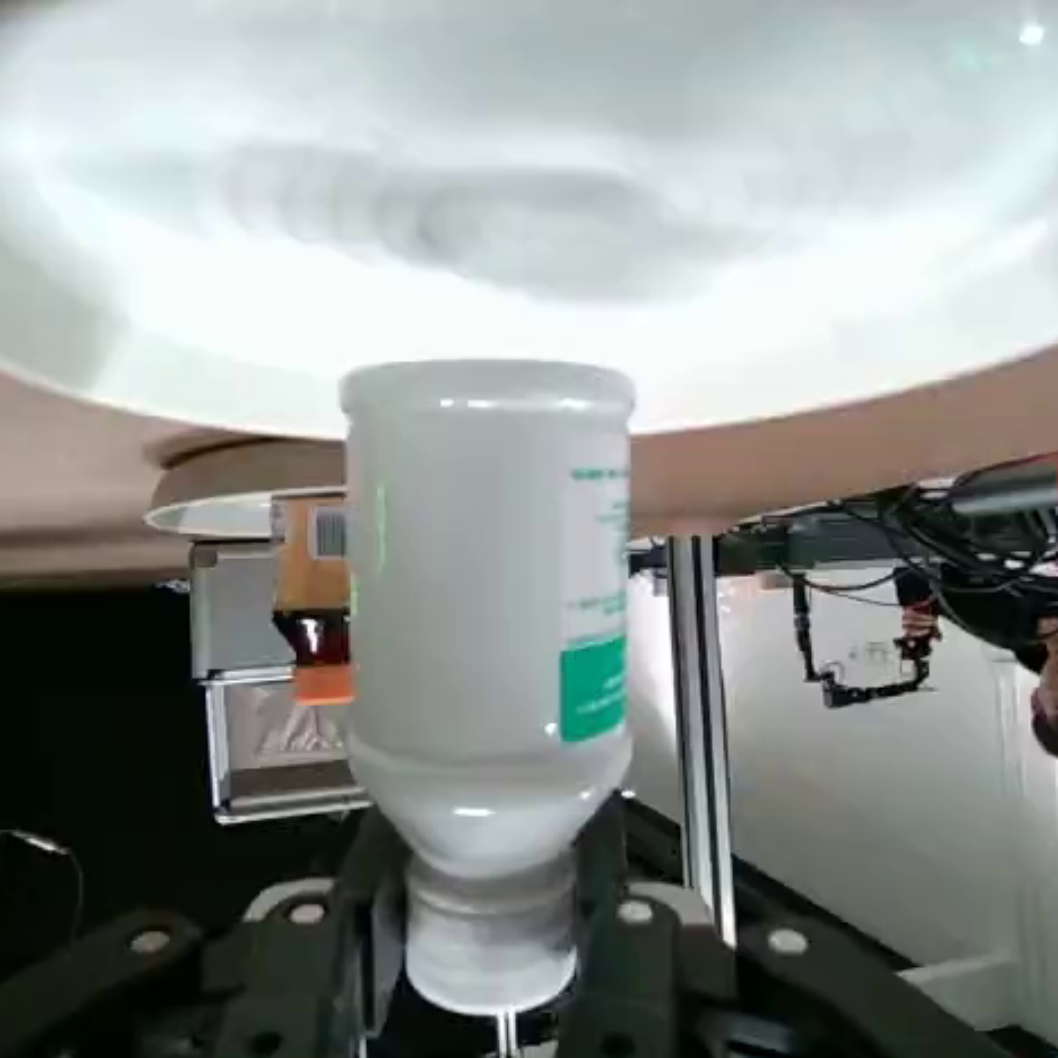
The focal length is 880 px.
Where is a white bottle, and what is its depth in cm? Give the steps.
Position in the image: (487, 740)
Edges: (488, 362), (488, 1013)
Apparent size = 1013 - 362 = 651 px
Real size ≈ 9.7 cm
Depth = focal length × real size / apparent size = 880 × 9.7 / 651 = 13.1 cm
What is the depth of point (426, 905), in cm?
13.2
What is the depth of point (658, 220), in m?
0.140
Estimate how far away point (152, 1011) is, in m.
0.098
